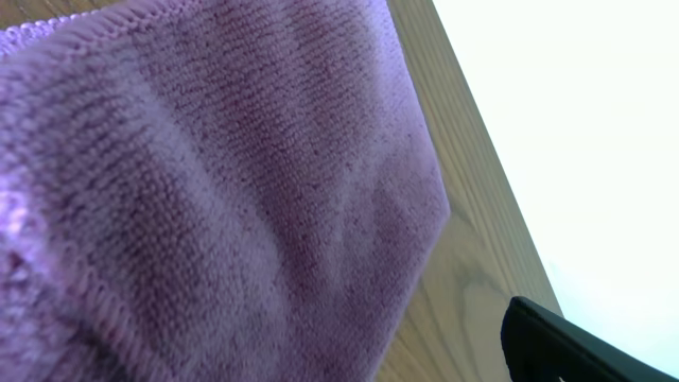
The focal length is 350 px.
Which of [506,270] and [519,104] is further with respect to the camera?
[506,270]

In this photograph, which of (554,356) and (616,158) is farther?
(616,158)

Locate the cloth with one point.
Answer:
(213,191)

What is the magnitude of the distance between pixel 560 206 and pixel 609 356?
26.3cm

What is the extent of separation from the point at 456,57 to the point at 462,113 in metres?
0.036

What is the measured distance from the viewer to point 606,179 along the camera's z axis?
255 mm

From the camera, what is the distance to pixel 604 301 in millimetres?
339

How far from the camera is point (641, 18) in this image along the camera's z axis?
0.607ft

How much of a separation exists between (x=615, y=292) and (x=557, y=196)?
0.128 meters

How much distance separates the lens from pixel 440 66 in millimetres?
215

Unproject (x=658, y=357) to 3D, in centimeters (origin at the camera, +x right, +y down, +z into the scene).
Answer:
(33.0, 17.2, 35.7)

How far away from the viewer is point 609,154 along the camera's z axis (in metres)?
0.241

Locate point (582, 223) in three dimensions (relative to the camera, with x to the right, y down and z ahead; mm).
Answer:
(204, 27, 289)

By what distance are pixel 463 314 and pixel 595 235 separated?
15.5cm

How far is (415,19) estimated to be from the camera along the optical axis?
7.77 inches

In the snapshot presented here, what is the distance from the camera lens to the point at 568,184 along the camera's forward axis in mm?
271

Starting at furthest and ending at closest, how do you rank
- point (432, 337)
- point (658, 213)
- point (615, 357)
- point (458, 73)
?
point (658, 213) → point (458, 73) → point (432, 337) → point (615, 357)

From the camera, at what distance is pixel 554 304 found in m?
0.352
